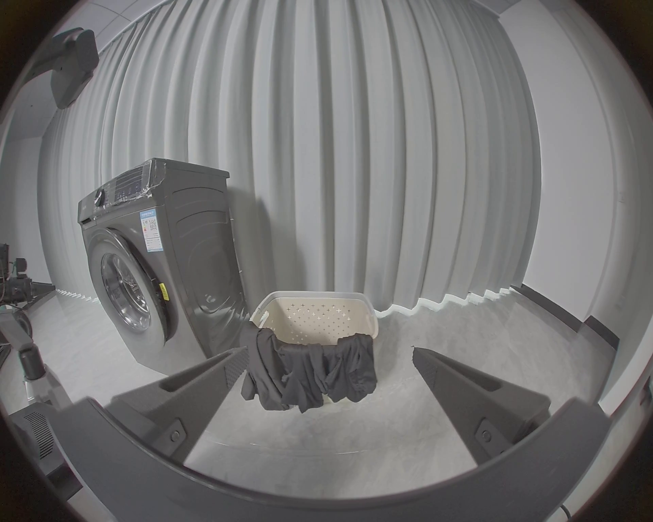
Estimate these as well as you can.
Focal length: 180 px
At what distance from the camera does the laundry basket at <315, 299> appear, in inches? 26.5 inches
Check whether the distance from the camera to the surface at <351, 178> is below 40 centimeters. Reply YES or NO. NO
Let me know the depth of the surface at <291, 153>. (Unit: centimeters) 81.7 centimeters
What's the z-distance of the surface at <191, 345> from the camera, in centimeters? 46.4 centimeters
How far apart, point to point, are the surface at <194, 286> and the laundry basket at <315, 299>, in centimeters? 42.4 centimeters
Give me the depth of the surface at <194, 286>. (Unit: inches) 18.5 inches
